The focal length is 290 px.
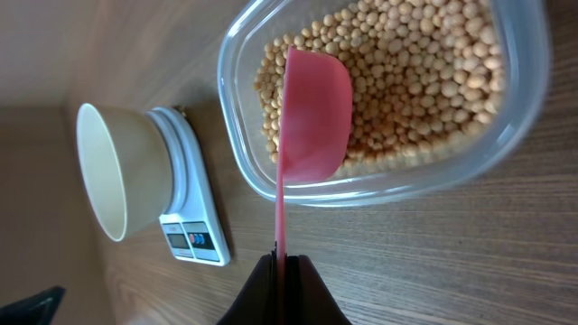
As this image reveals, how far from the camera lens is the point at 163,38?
0.393 metres

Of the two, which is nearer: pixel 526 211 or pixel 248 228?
pixel 526 211

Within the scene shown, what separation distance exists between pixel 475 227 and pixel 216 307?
0.373 m

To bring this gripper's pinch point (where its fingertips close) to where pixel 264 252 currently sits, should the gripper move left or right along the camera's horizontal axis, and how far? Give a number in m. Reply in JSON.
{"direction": "left", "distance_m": 0.023}

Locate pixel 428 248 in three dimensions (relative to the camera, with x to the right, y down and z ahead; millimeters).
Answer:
(94, 57, 192)

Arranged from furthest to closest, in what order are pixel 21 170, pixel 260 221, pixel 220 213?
pixel 21 170
pixel 220 213
pixel 260 221

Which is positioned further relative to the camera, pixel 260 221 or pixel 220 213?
pixel 220 213

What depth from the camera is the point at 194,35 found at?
0.339m

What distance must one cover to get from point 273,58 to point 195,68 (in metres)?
0.189

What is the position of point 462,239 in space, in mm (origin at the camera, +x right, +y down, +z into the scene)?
(107, 47, 176)

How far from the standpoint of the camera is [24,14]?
0.528m

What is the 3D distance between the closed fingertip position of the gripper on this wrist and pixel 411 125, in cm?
10.4

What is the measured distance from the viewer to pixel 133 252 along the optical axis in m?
0.671

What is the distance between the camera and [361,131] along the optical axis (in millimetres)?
177

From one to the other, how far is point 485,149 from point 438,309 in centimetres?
14.3

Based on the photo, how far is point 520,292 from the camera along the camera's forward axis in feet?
0.524

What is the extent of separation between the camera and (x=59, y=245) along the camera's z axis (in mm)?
916

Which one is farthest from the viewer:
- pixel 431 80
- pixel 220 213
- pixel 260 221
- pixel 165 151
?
pixel 220 213

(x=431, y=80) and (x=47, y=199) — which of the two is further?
(x=47, y=199)

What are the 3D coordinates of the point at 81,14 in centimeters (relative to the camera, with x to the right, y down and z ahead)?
(-39.8, -28.7, 56.4)

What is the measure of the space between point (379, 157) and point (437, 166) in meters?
0.053

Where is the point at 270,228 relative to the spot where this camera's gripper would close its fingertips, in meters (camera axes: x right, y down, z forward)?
(-0.016, 0.034, 0.209)

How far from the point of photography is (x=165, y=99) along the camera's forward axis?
1.380 feet

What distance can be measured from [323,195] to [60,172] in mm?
1082

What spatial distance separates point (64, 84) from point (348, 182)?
96.7cm

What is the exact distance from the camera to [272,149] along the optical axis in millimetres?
200

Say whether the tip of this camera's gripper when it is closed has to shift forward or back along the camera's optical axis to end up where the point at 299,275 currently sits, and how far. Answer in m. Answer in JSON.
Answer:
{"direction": "back", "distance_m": 0.017}
